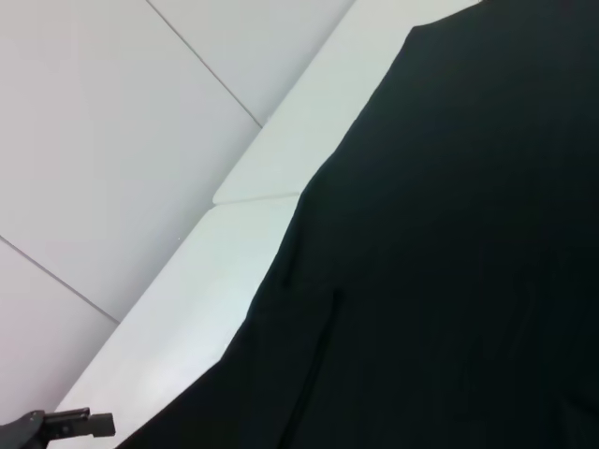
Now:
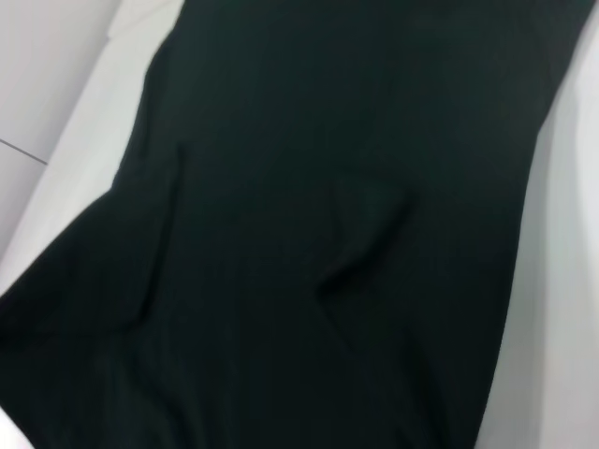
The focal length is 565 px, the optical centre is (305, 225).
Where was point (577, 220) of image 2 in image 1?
out of view
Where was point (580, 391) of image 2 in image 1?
out of view
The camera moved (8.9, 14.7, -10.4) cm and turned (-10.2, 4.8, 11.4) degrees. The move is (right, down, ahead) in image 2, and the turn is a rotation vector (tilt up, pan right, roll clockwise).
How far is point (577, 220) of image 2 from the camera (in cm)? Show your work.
Match in image 1: out of view, so can't triangulate
Depth: about 27.3 cm
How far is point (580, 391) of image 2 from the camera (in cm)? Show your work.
Match in image 1: out of view, so can't triangulate
Depth: about 24.1 cm
